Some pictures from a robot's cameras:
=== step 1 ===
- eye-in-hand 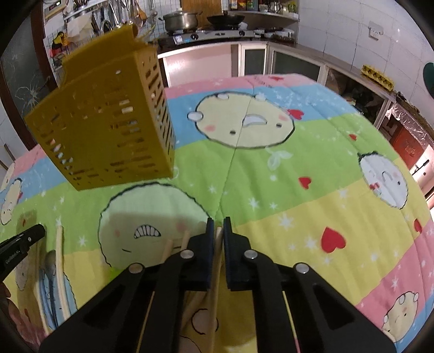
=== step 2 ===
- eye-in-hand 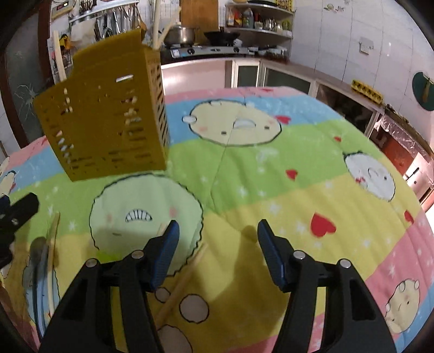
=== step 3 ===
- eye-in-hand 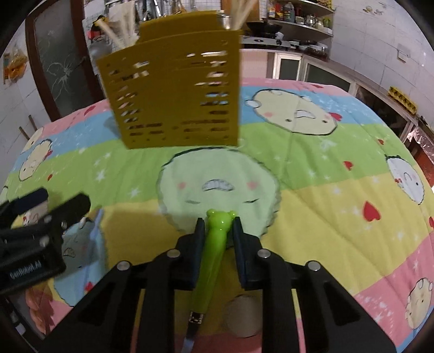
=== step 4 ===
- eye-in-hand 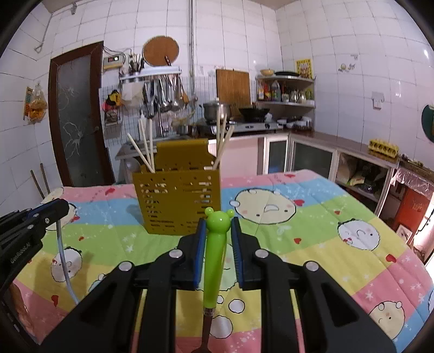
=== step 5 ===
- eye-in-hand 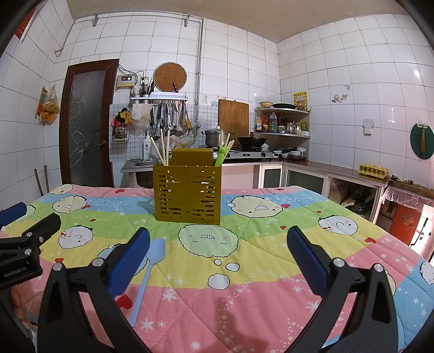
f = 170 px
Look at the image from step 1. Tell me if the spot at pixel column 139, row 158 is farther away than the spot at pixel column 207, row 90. No.
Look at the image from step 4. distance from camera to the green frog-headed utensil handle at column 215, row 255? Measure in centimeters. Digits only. 11.3
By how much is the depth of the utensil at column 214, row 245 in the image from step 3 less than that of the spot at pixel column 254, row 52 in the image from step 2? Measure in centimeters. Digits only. 133.6
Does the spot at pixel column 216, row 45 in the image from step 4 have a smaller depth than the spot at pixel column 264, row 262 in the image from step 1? No.
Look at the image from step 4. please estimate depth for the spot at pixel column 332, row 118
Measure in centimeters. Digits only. 150.5
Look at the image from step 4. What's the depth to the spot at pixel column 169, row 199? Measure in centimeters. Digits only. 27.5
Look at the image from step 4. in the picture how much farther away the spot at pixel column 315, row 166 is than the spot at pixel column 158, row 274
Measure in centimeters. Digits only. 127.2
